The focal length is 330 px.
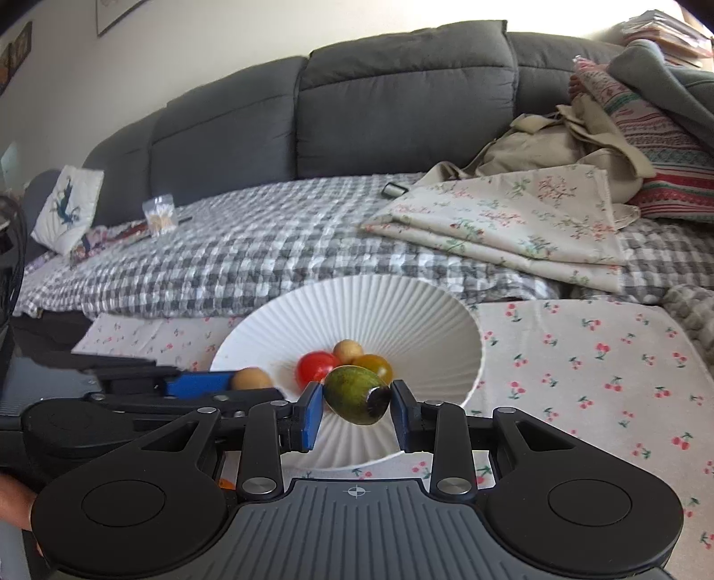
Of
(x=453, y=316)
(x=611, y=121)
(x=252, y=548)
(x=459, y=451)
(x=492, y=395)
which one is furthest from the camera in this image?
(x=611, y=121)

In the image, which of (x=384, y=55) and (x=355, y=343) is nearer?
(x=355, y=343)

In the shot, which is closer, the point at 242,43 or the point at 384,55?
the point at 384,55

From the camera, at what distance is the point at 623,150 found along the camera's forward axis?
31.2 cm

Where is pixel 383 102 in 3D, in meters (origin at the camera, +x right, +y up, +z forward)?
(0.059, 0.499, 0.695)

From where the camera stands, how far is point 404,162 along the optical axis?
2.356 feet

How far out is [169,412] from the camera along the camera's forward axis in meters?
0.13

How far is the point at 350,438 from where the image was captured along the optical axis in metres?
0.20

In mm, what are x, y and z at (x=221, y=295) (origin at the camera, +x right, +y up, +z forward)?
(-171, 17, 393)

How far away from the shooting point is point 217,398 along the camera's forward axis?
0.514 ft

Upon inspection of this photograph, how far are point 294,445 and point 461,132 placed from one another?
75.5 cm

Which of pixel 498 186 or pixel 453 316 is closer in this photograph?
pixel 453 316

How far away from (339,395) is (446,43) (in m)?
0.88

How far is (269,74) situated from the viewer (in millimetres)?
801

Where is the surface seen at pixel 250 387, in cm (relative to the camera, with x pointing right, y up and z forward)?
(-6.4, -4.7, 18.8)

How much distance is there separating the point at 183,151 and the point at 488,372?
3.589ft

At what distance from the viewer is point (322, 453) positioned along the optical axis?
186 mm

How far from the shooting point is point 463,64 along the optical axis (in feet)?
2.02

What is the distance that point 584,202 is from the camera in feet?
1.15

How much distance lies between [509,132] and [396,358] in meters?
0.61

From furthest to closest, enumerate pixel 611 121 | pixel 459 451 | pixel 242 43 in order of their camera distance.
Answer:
1. pixel 242 43
2. pixel 611 121
3. pixel 459 451

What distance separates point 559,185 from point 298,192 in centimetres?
53.1

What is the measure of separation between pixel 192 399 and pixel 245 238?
34.2cm
